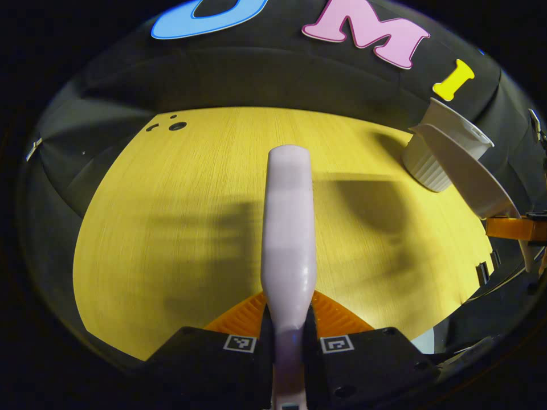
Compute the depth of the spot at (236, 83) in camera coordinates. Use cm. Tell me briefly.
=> 43.4 centimetres or so.
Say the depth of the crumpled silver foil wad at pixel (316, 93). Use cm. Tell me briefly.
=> The camera can't see the crumpled silver foil wad from here.
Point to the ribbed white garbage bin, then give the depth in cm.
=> (430, 168), 33.1 centimetres
